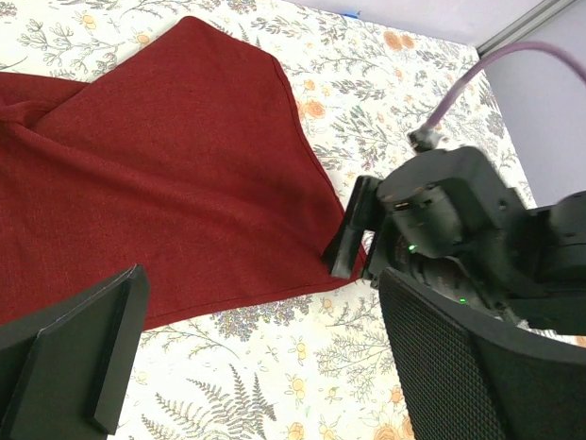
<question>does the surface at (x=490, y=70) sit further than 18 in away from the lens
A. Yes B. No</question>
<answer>A</answer>
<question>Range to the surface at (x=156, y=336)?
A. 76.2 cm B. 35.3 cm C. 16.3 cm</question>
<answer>B</answer>
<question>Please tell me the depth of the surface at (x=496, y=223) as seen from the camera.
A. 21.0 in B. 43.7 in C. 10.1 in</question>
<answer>C</answer>
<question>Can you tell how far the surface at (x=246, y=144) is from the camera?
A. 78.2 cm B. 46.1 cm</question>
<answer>B</answer>
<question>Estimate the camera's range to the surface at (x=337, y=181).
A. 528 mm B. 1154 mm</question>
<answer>A</answer>
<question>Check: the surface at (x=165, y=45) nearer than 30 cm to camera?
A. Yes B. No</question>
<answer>B</answer>
